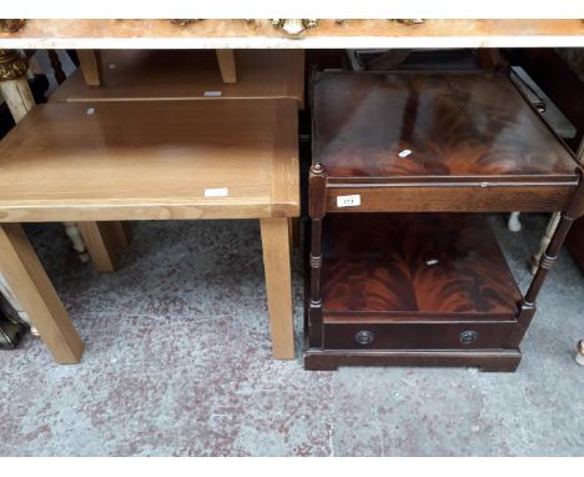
The span of the lower shelf of mahogany table from edge to edge is 1.4 feet.
The overall length of the drawer works out to 1.3 feet.
The overall length of the turned wooden column at (316, 250) works out to 1.1 feet.
Straight-line distance, the lower shelf of mahogany table at (414, 291) to the drawer at (416, 336): 0.3 feet.
